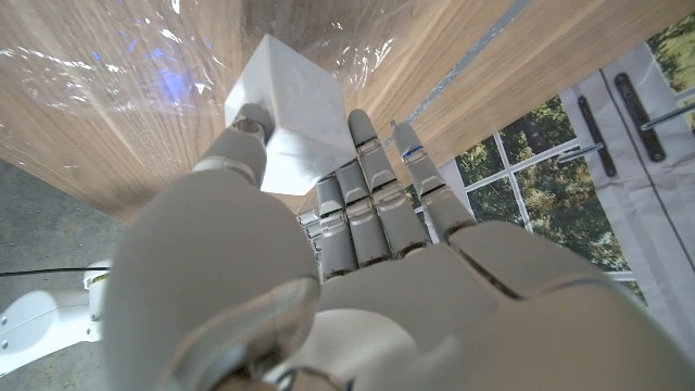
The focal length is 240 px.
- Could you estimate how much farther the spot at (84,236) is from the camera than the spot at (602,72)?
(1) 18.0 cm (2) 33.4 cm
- (2) 33.4 cm
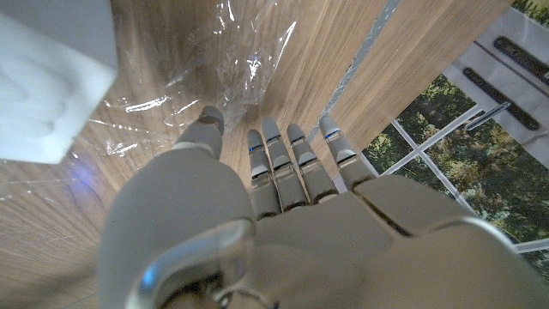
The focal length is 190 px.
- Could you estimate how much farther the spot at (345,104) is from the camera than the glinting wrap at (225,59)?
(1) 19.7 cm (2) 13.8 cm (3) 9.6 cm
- (2) 13.8 cm
